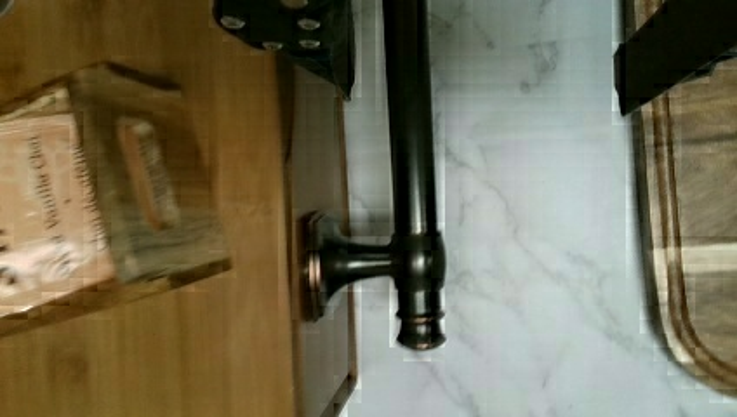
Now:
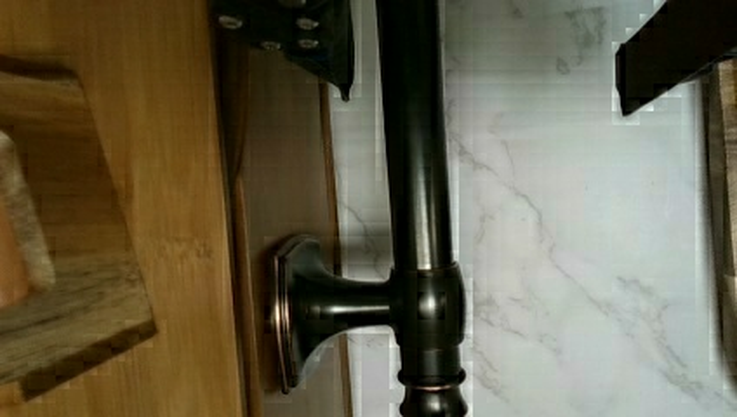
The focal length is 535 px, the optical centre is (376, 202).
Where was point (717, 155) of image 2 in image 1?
[641, 156]
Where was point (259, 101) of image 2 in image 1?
[301, 109]
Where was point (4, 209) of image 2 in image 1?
[147, 173]
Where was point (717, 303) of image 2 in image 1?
[643, 273]
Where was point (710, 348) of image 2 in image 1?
[638, 309]
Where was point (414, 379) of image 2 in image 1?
[407, 314]
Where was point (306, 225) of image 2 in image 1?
[327, 204]
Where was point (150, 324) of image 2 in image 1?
[228, 260]
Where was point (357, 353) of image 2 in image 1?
[361, 314]
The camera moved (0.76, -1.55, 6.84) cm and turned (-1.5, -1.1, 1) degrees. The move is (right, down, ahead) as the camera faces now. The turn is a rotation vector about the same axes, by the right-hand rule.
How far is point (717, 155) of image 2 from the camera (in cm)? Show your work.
In image 1: (641, 156)
Lens distortion: small
With the camera's turn undone = (641, 156) rotated by (1.5, 1.1, -1) degrees = (654, 137)
Shift in x = 654 - 717 = -63 px
Pixels from centre = 654 - 376 = 278 px
Depth = (focal length * move right - pixels from centre * move ahead) / shift = (535 * 0.76 - 278 * 6.84) / (-63) = (406.6 - 1901.52) / (-63) = -1494.92 / (-63) = 23.7 cm
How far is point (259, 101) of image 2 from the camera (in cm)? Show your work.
In image 1: (301, 109)
Lens distortion: small
With the camera's turn undone = (301, 109) rotated by (1.5, 1.1, -1) degrees = (309, 96)
Shift in x = 309 - 259 = 50 px
Pixels from centre = 309 - 376 = -67 px
Depth = (focal length * move right - pixels from centre * move ahead) / shift = (535 * 0.76 - (-67) * 6.84) / 50 = (406.6 - (-458.28)) / 50 = 864.88 / 50 = 17.3 cm
